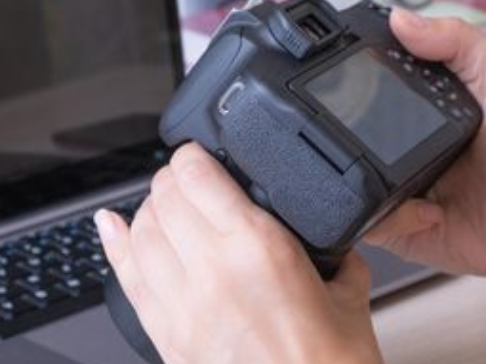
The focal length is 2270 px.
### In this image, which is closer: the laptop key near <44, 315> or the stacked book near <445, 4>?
the laptop key

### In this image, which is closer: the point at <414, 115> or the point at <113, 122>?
the point at <414, 115>

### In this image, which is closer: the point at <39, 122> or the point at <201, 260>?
the point at <201, 260>

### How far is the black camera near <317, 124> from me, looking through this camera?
84.5 cm

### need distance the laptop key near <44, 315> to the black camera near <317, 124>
21.8 cm

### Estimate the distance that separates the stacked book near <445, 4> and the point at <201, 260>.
56.2 cm

